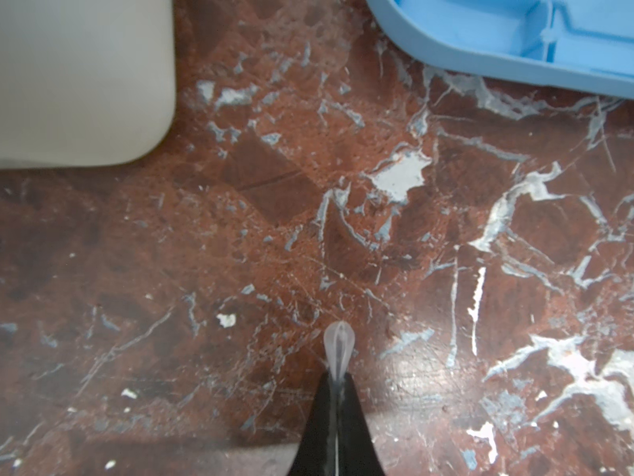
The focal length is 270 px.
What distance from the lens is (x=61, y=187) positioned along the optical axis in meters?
0.094

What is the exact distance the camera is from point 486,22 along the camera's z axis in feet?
0.277

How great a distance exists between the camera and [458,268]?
0.096m

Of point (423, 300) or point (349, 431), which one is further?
point (423, 300)

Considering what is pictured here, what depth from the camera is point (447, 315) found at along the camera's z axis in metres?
0.097

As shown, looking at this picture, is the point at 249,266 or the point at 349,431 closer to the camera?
the point at 349,431

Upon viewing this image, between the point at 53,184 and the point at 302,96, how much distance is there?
0.282ft

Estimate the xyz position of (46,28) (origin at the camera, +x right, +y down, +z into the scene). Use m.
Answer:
(-0.079, -0.057, 0.084)

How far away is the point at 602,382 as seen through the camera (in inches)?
3.90

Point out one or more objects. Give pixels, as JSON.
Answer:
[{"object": "clear rod", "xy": [338, 346]}]

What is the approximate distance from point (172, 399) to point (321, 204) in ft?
0.276

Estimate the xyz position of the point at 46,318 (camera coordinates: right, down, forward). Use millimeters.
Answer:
(-91, 25, 98)

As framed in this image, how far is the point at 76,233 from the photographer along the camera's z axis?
9.6 centimetres

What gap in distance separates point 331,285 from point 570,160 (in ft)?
0.324

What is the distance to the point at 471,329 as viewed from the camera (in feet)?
0.320

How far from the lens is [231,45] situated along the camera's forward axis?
0.296ft

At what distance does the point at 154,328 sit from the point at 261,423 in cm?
5.0
